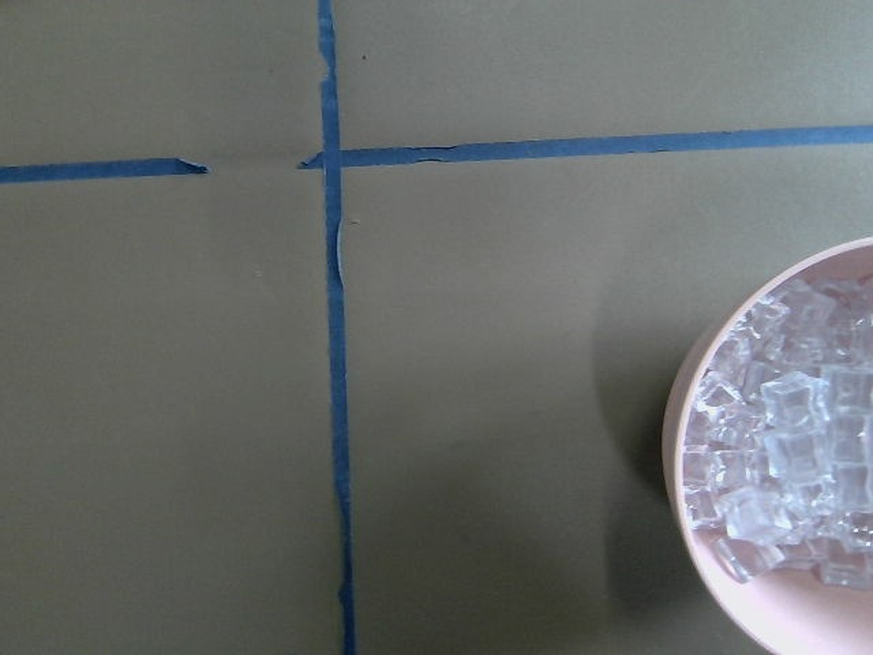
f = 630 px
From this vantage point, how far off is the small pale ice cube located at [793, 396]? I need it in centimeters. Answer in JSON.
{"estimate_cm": 31.8}

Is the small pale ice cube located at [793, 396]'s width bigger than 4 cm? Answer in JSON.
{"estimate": false}

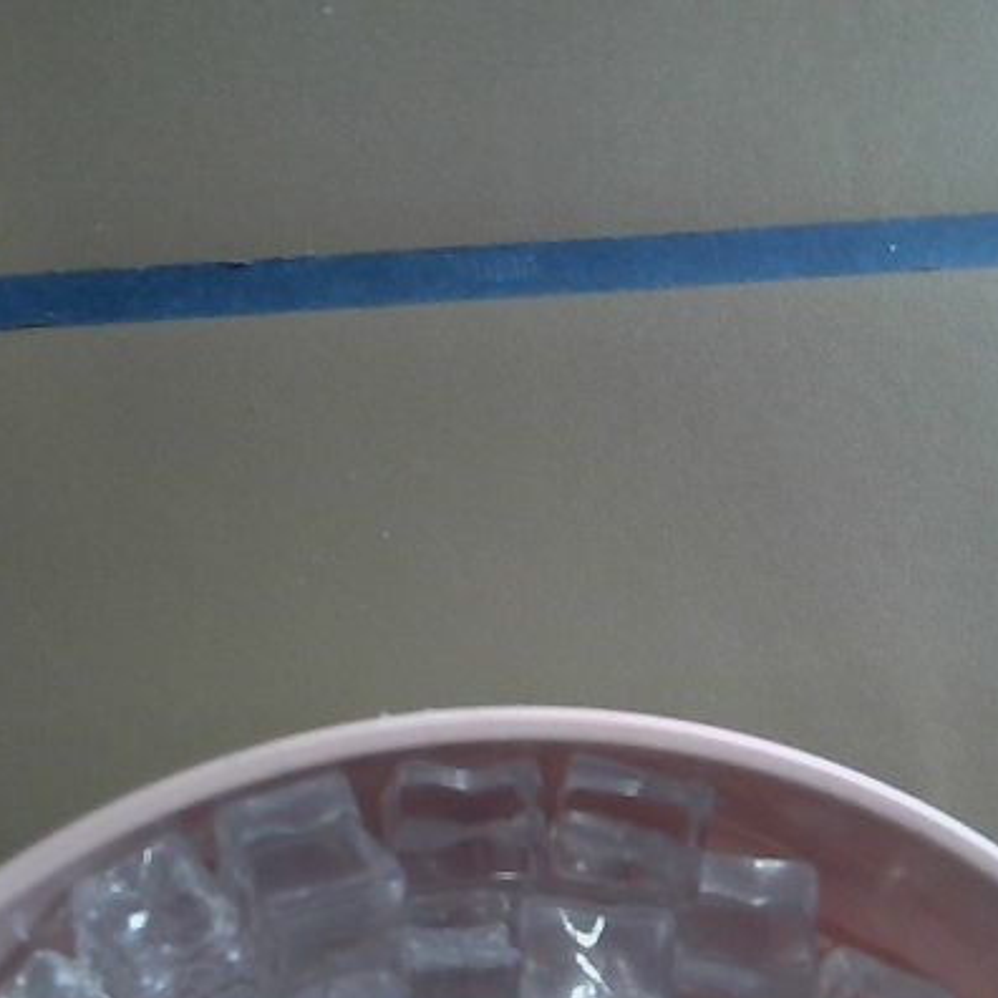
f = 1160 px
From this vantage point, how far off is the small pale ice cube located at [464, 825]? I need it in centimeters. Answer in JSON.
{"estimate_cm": 17.7}

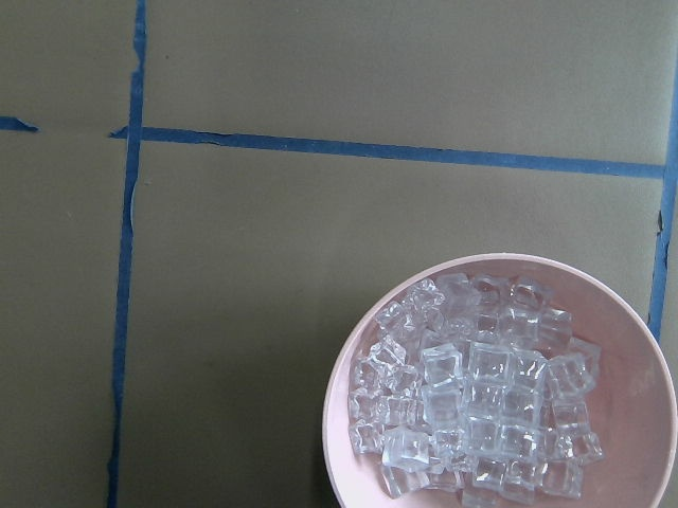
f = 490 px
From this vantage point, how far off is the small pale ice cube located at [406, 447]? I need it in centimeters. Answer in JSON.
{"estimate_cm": 32.3}

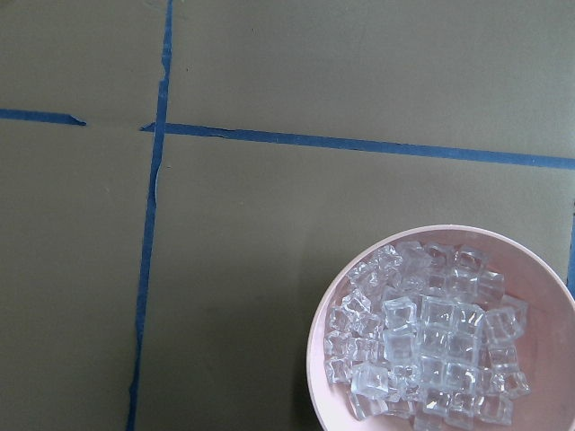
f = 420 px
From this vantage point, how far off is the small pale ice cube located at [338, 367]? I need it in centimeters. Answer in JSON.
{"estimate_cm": 34.8}

